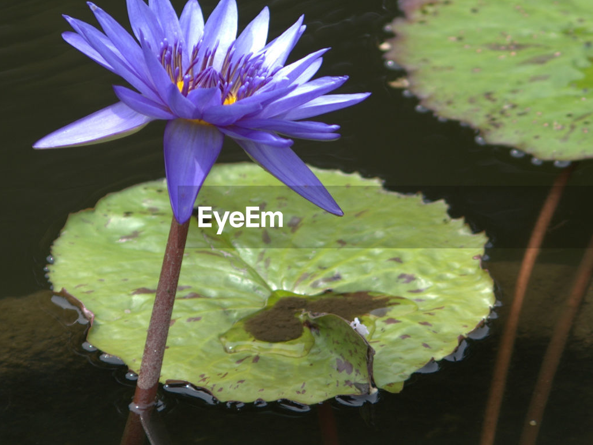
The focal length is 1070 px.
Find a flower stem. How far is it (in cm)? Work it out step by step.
Pixel: (161, 318)
Endpoints: (141, 410), (180, 223)
Apparent span = sqrt((180 - 141)**2 + (410 - 223)**2) = 191 px
Real span ~ 9.2 cm
Distance from the camera = focal length * real span / apparent span = 1070 * 9.2 / 191 = 51.5 cm
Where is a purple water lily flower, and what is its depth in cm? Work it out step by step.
Pixel: (208, 93)
Endpoints: (63, 36), (338, 134)
Apparent span = sqrt((338 - 63)**2 + (134 - 36)**2) = 292 px
Real span ~ 13.2 cm
Distance from the camera = focal length * real span / apparent span = 1070 * 13.2 / 292 = 48.4 cm
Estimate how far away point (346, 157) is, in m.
0.755
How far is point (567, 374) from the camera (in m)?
0.615
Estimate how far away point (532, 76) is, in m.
0.754
